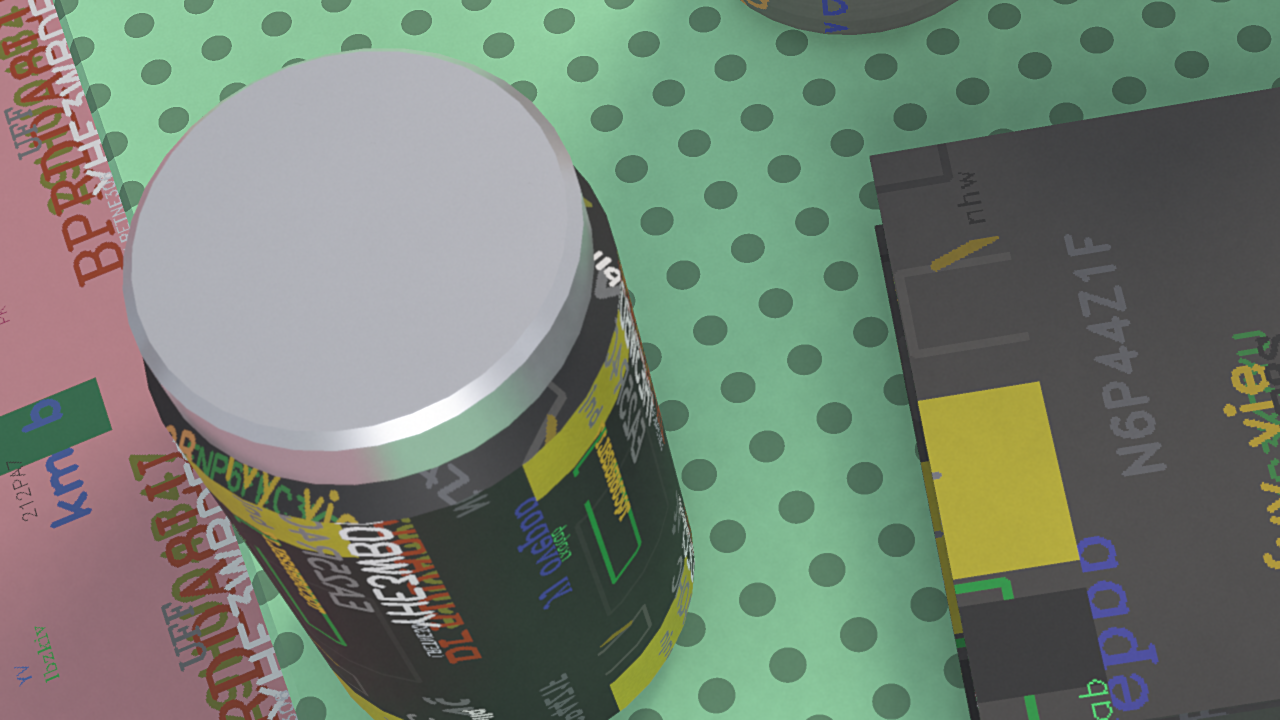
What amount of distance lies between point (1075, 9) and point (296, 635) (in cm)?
21.2

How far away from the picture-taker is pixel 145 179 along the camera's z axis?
1.656ft

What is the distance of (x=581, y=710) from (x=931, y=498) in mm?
82

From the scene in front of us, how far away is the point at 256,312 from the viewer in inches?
12.91

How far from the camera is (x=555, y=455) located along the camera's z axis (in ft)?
1.112

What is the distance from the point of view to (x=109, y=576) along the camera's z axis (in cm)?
129.4

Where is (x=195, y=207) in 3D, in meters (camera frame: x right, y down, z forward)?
(-0.066, -0.023, 0.338)

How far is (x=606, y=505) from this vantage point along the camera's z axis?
1.198 feet

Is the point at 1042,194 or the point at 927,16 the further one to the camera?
the point at 927,16

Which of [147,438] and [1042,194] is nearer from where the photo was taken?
[1042,194]

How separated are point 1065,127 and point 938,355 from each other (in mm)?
56

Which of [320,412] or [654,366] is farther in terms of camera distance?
[654,366]

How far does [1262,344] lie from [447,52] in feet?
0.632

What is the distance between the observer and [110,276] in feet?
4.565

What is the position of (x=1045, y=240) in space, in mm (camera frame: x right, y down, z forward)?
(77, -23, 437)

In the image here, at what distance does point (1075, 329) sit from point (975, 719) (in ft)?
0.245

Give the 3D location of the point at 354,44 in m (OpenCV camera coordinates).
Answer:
(-0.064, -0.071, 0.515)

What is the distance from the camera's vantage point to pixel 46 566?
51.27 inches

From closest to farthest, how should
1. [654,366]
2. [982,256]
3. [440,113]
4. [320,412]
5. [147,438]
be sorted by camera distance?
[320,412] < [440,113] < [982,256] < [654,366] < [147,438]

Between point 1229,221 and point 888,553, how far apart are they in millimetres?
90

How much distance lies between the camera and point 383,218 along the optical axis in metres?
0.333

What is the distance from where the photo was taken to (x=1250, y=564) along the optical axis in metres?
0.401

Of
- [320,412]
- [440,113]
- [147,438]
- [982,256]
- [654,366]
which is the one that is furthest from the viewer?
[147,438]
